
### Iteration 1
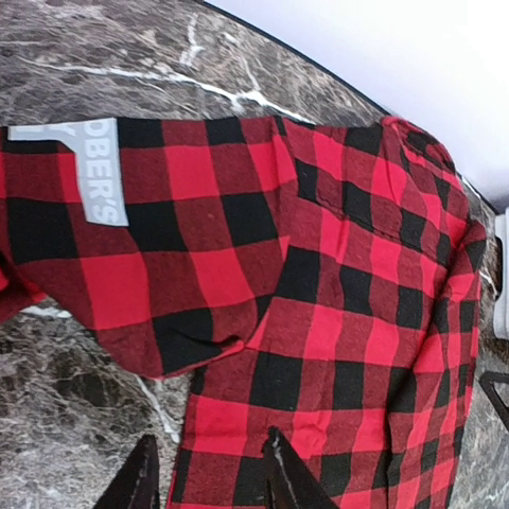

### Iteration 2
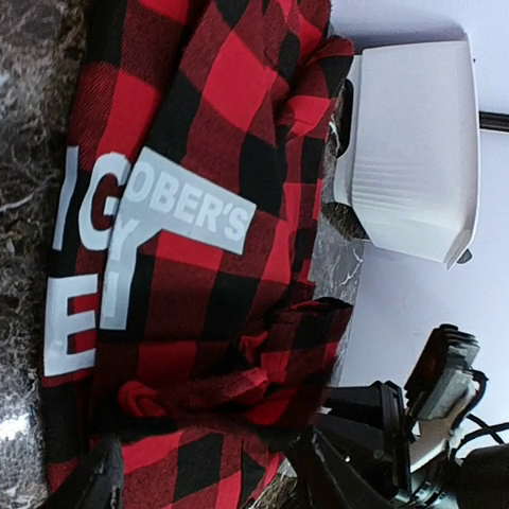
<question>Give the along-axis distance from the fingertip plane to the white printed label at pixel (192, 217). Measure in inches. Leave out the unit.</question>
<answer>3.6</answer>
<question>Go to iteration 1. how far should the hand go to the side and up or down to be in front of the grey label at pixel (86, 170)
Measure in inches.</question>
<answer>3.0 left and 1.9 up</answer>
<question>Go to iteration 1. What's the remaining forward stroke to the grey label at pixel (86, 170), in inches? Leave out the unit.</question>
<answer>6.2</answer>
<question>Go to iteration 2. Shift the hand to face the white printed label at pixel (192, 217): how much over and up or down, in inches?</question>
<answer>0.3 left and 1.5 up</answer>
